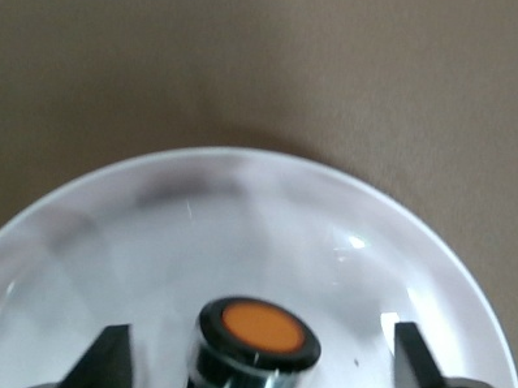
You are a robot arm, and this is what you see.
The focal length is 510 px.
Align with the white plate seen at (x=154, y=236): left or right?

left

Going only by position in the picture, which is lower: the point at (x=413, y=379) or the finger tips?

the point at (x=413, y=379)

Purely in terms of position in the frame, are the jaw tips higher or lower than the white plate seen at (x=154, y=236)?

lower

